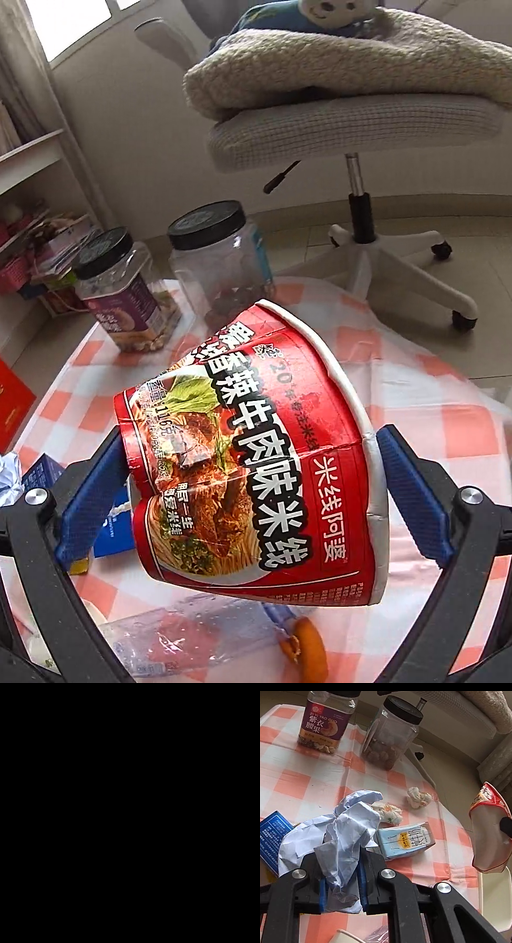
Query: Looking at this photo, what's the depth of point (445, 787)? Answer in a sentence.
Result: From the lens, point (445, 787) is about 109.3 cm away.
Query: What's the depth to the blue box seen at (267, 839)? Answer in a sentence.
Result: The blue box seen at (267, 839) sits 18.0 cm from the camera.
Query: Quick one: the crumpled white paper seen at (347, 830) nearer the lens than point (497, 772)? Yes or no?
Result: yes
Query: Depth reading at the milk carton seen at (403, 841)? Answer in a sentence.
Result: Looking through the camera, the milk carton seen at (403, 841) is about 31.0 cm away.
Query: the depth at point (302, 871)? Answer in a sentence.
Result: The distance from the camera to point (302, 871) comes out to 7.7 cm.
